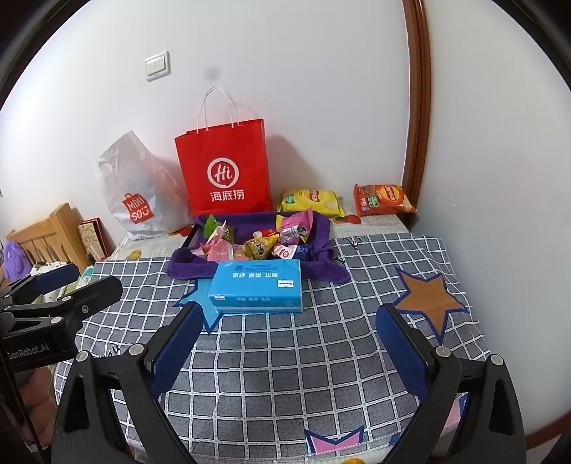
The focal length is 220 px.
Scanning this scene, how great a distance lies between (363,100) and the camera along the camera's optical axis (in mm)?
542

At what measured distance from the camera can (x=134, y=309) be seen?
0.382m

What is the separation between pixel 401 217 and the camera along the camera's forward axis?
679 mm

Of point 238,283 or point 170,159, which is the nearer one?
point 238,283

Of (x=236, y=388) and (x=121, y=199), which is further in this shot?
(x=121, y=199)

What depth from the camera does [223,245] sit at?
0.442 meters

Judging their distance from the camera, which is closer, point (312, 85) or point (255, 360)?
point (255, 360)

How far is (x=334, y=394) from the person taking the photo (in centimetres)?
26.2

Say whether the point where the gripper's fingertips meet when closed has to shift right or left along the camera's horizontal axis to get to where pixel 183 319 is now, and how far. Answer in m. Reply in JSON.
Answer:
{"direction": "left", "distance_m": 0.050}

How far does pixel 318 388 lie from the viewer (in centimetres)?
27.2

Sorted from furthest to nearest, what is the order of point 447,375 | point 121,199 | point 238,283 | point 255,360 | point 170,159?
point 170,159 → point 121,199 → point 238,283 → point 255,360 → point 447,375

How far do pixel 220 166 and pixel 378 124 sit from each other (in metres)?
0.508

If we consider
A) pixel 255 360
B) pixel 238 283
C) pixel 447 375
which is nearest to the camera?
pixel 447 375

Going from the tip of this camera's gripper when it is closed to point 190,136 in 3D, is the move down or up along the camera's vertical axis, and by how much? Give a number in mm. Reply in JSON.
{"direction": "up", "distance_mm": 302}

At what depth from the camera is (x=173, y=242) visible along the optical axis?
0.581 m

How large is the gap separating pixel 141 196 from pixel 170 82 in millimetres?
351

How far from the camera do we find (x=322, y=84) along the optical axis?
1.664 feet

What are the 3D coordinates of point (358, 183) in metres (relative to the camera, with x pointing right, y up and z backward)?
(0.239, 0.205, -0.716)

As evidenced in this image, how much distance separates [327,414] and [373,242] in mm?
410

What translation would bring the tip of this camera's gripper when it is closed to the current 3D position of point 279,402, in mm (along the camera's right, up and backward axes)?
(-16, -194, -130)

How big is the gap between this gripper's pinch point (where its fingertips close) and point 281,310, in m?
0.264

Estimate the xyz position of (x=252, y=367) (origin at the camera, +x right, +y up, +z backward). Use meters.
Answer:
(-0.057, -0.192, -0.301)

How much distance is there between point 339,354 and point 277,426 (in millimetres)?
150

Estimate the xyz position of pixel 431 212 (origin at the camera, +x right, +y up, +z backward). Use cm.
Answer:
(47.2, 10.2, -62.1)

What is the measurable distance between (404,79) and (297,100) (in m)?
0.359

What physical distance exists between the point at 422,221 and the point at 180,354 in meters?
0.804

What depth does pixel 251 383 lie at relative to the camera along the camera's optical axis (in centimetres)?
28.0
